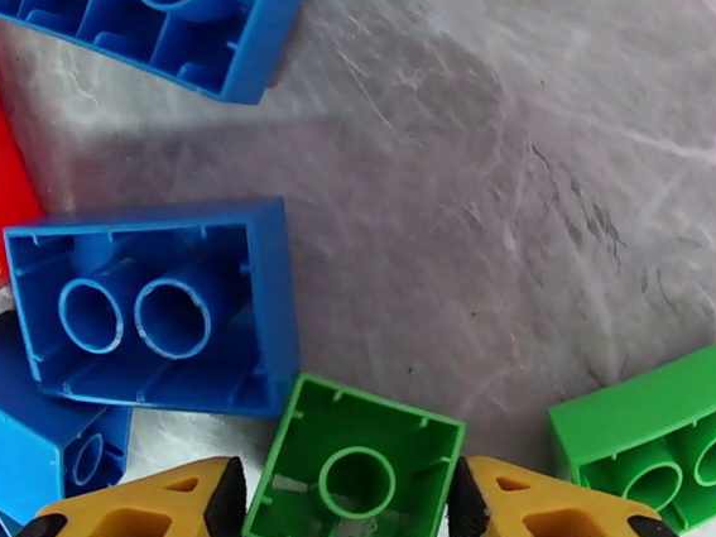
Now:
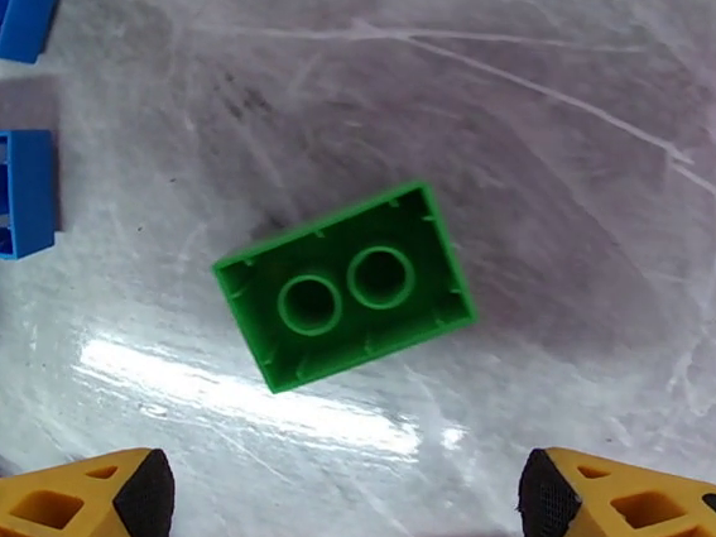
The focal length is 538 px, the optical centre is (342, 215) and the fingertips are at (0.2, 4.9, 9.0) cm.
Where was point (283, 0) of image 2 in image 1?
[648, 93]
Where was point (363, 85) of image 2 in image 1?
[712, 220]
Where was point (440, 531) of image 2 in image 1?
out of view
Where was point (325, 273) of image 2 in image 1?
[677, 457]
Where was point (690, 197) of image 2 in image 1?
out of view
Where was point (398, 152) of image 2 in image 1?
out of view
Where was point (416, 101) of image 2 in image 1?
out of view
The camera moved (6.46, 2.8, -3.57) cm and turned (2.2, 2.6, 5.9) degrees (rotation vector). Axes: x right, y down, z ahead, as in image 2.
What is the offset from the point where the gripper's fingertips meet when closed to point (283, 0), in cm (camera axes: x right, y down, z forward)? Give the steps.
Same point in image 1: (648, 93)
Lens distortion: too large to triangulate
Depth by eye ≈ 12.3 cm
Right of the camera ≈ -1.4 cm
Down from the camera ≈ -5.2 cm
From the fingertips = (right, down, depth) − fingertips = (-1.4, -5.2, 12.3) − (0.2, 4.9, 9.0) = (-1.6, -10.1, 3.3) cm
Between the fingers? no
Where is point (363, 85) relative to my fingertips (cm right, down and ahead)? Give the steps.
Same point in image 1: (712, 220)
Lens distortion: too large to triangulate
Depth by eye ≈ 12.5 cm
Right of the camera = (x − centre x) × depth / focal length = (363 − 342) × 12.5 / 538 = 0.5 cm
Down from the camera = (y − centre y) × depth / focal length = (85 − 215) × 12.5 / 538 = -3.0 cm
From the fingertips = (right, down, depth) − fingertips = (0.5, -3.0, 12.5) − (0.2, 4.9, 9.0) = (0.3, -7.9, 3.5) cm
Between the fingers? no
